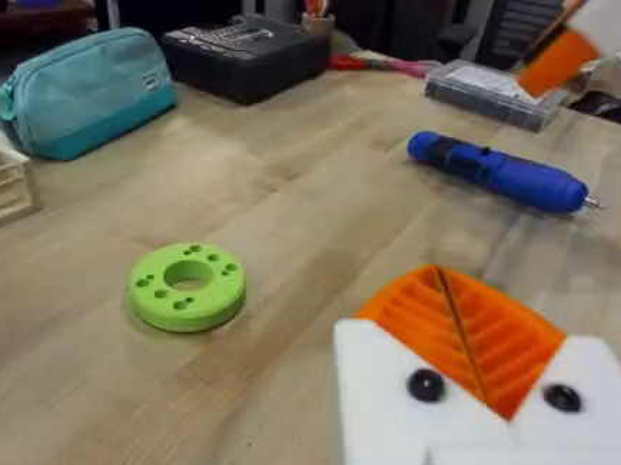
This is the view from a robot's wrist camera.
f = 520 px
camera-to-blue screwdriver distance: 565 millimetres
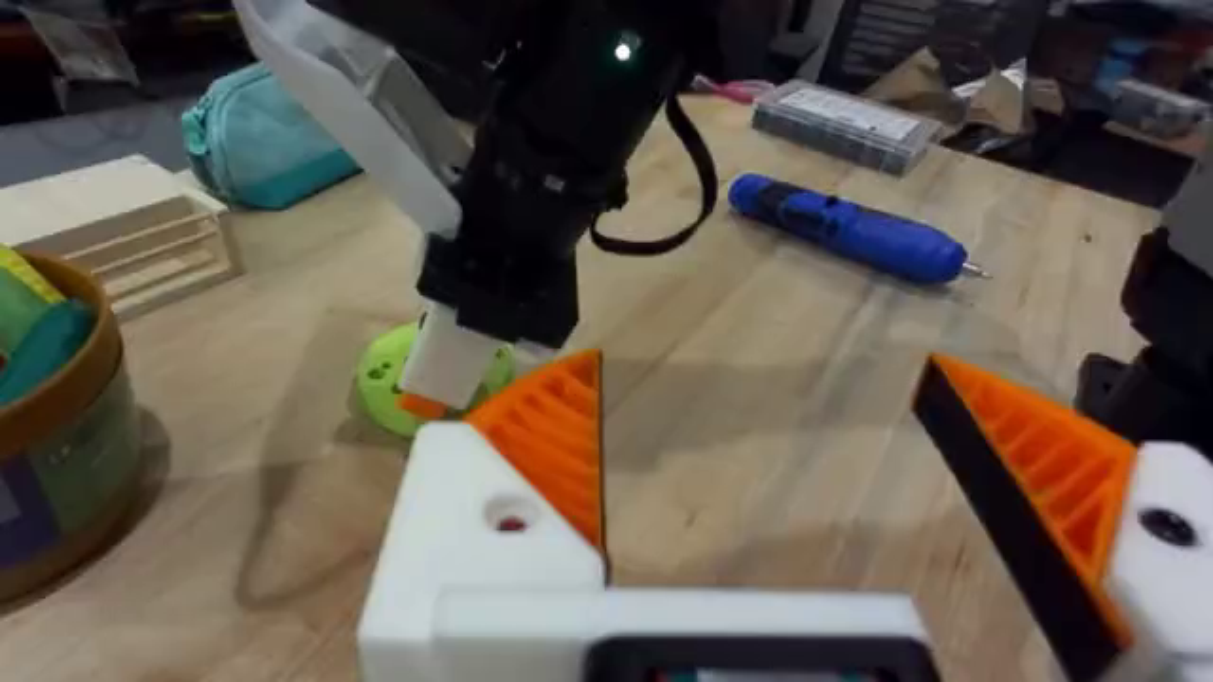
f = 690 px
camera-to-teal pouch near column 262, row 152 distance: 538 millimetres
